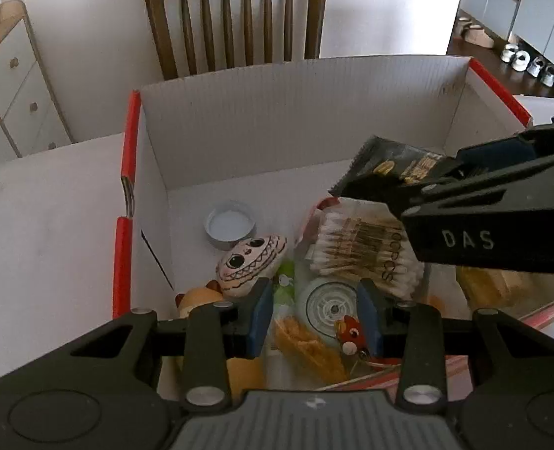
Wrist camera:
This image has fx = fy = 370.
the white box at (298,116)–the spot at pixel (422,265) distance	14.9 centimeters.
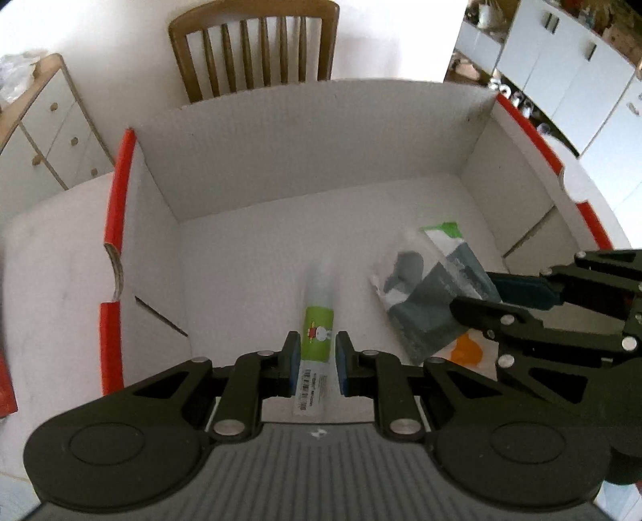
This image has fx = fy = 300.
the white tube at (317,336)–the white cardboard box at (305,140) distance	13.1 centimeters.
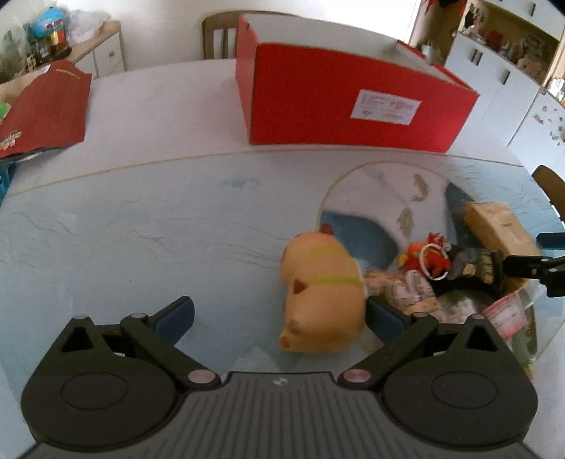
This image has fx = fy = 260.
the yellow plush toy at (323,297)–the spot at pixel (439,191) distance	22.5 centimeters.
